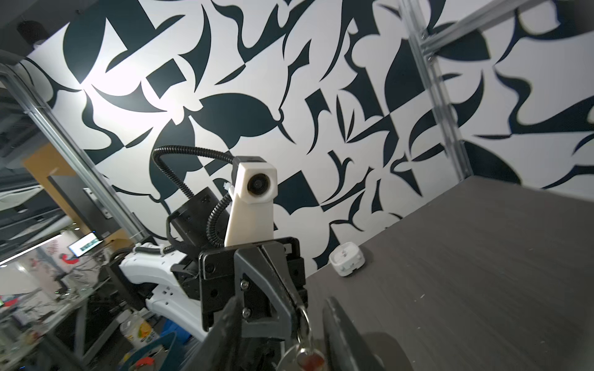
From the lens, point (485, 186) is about 59.8cm away.
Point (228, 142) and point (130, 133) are 28.3cm apart.
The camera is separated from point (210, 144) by 64.1cm.
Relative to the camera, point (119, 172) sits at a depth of 64.2cm.
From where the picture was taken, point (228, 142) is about 64.5cm away.
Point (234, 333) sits 8.1cm from the camera.
